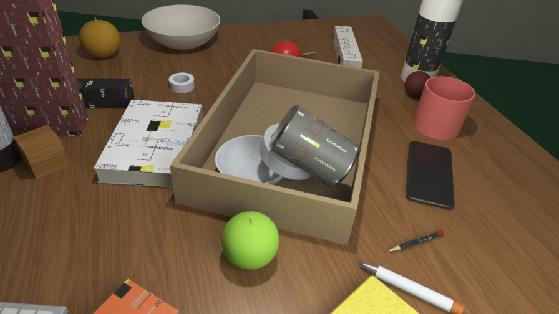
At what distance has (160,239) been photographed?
22.45 inches

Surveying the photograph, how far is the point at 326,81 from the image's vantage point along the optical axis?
2.786 feet

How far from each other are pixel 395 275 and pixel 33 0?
60.9 cm

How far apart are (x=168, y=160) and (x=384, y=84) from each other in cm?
52.2

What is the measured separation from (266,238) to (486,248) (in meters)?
0.324

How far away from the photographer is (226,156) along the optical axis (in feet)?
2.211

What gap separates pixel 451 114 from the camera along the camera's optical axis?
748 mm

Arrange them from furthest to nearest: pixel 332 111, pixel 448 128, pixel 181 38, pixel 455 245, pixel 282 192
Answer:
pixel 181 38 → pixel 332 111 → pixel 448 128 → pixel 455 245 → pixel 282 192

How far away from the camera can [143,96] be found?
0.831 m

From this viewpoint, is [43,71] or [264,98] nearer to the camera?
[43,71]

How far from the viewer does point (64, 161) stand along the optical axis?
660 millimetres

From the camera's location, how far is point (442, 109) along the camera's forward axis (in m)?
0.746

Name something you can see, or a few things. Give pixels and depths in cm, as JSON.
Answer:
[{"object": "can", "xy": [314, 146], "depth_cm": 55.5}, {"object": "cube", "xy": [42, 151], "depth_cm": 62.5}, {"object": "book", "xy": [147, 142], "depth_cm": 67.6}, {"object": "ball", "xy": [416, 83], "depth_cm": 85.6}]

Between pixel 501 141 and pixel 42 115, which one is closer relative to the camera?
pixel 42 115

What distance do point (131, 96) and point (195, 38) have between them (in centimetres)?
22.6

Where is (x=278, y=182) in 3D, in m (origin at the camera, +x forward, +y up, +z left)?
(0.665, -0.041, 0.002)

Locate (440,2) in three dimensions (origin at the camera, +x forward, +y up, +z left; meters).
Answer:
(0.809, 0.302, -0.312)

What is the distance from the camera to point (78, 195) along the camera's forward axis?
0.621 meters
